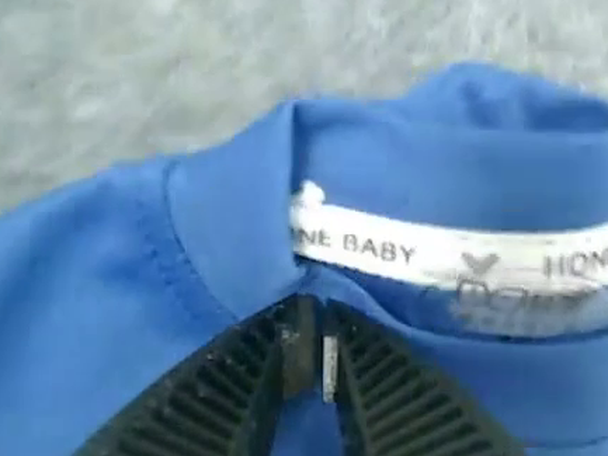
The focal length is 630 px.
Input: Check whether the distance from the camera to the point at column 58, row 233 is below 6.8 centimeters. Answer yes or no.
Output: No.
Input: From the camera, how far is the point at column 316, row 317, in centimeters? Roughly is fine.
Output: 12 centimeters.
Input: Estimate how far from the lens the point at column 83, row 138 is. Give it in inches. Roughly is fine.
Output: 5 inches.
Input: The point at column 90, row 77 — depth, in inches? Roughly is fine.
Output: 5 inches.
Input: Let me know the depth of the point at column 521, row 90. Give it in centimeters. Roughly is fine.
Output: 12 centimeters.
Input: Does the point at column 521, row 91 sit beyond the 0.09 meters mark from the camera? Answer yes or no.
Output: Yes.
